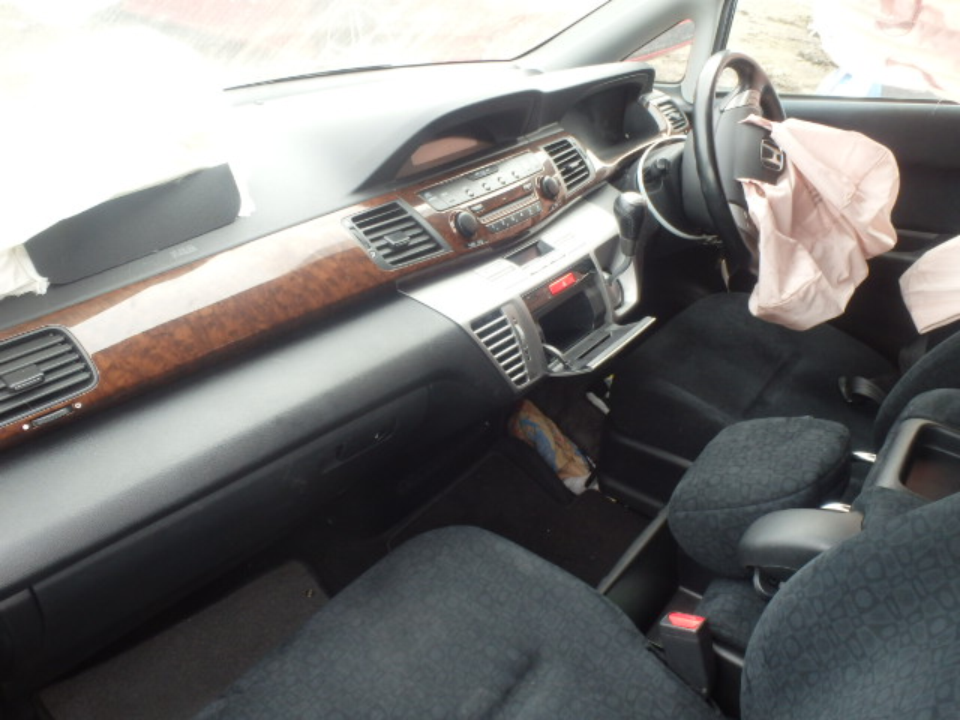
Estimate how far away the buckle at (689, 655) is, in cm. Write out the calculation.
Endpoints: (688, 613), (700, 695)
Real span ≈ 8.6 cm
Span in pixels = √((700 - 688)² + (695 - 613)²) = 83 px
Focal length ≈ 780 px
Distance = focal length · real span / span in pixels = 780 · 8.6 / 83 = 80.8 cm
